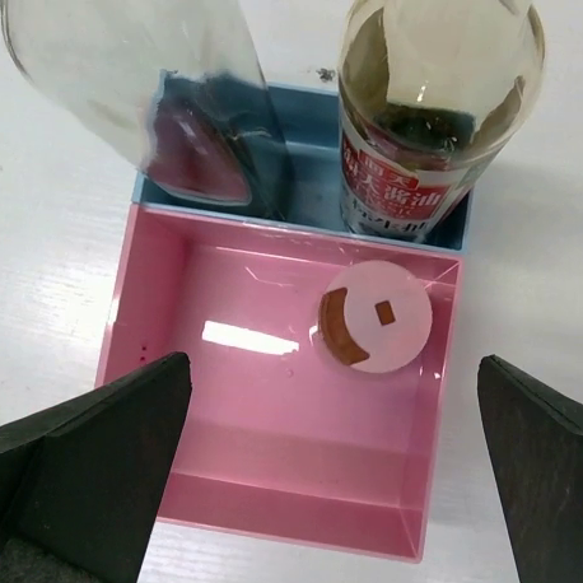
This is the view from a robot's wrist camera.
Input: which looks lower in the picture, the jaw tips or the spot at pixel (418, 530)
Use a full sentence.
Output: In the picture, the spot at pixel (418, 530) appears lower than the jaw tips.
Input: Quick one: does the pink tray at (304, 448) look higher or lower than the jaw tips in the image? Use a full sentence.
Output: The pink tray at (304, 448) is lower in the image.
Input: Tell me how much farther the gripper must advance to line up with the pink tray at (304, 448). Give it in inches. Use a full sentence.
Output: The forward distance from the fingertips along the tool axis to the pink tray at (304, 448) is 1.8 inches.
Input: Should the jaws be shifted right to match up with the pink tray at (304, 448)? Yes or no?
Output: no
